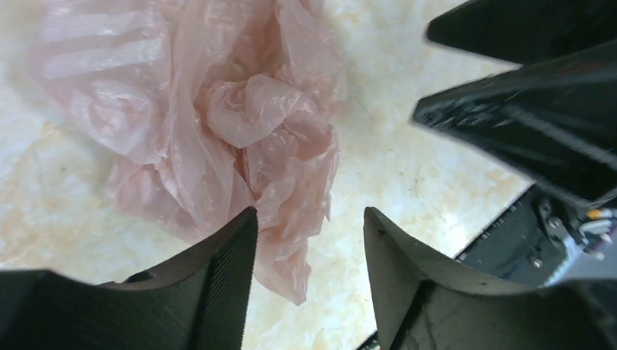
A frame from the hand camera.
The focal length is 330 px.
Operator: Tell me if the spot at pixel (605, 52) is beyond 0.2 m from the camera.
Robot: no
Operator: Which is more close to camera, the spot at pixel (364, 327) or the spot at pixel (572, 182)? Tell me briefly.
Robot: The spot at pixel (572, 182), by the look of it.
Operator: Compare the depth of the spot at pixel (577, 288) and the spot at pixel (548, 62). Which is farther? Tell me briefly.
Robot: My answer is the spot at pixel (548, 62).
